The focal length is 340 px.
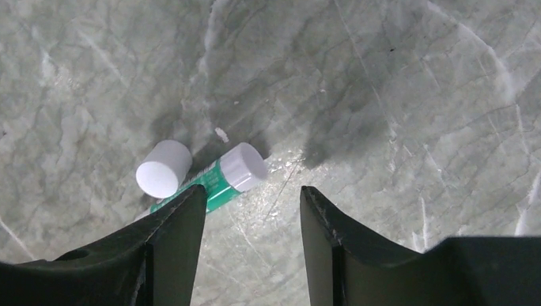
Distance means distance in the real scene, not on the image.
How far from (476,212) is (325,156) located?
0.08 meters

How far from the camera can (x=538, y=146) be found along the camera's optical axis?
147 millimetres

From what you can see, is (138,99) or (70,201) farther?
(70,201)

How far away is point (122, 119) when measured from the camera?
16.2 centimetres

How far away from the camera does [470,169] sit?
6.12 inches

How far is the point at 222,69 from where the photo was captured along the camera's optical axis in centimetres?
14.5

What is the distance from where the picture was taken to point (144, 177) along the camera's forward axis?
0.496 ft

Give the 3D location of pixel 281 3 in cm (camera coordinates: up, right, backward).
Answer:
(5.7, 0.4, -13.0)

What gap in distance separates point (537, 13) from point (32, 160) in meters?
0.24

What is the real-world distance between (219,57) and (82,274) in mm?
109

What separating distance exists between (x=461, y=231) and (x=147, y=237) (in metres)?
0.15

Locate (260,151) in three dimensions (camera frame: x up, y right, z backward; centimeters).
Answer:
(0.1, -0.5, -16.2)

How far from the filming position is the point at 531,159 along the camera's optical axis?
15.0cm

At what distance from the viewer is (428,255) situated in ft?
0.13

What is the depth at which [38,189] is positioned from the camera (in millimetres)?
188

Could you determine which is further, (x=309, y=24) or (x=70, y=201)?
(x=70, y=201)

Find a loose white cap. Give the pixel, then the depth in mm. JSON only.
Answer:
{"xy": [164, 168], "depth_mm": 148}

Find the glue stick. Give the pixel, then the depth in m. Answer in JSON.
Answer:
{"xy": [219, 183], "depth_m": 0.150}

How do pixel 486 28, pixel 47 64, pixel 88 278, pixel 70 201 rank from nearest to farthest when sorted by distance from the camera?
pixel 88 278
pixel 486 28
pixel 47 64
pixel 70 201
